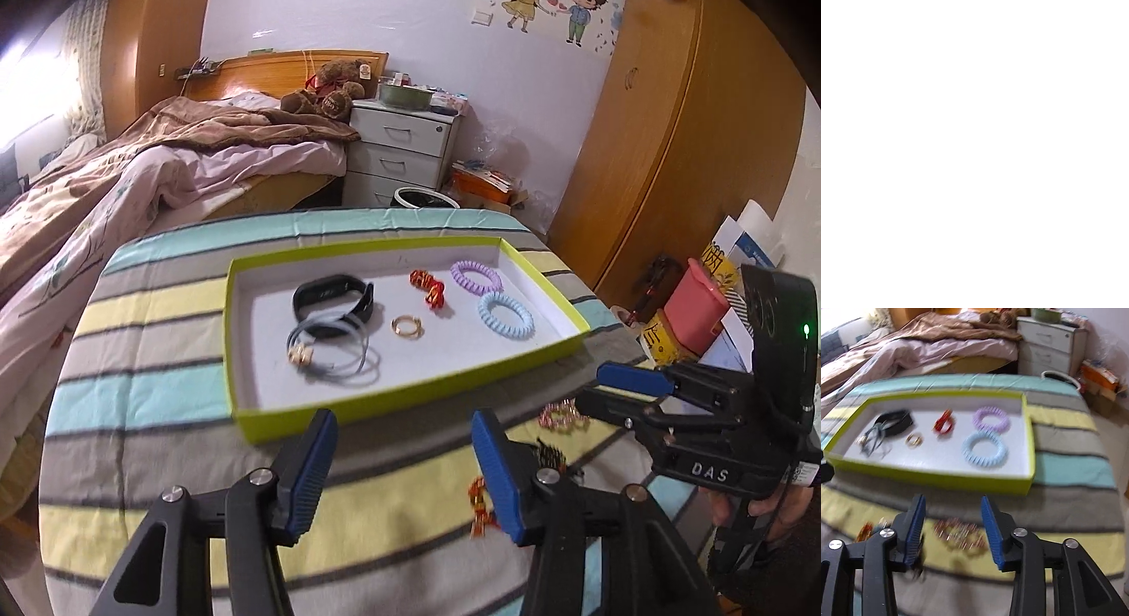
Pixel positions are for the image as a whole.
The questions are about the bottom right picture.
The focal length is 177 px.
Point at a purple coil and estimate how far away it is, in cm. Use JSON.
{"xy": [991, 417], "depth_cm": 25.5}
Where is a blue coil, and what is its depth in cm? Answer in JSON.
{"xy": [985, 450], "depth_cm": 21.4}
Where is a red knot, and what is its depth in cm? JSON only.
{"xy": [944, 422], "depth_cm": 23.8}
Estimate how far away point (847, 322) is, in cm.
177.6
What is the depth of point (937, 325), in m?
1.370
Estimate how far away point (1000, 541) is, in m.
0.073
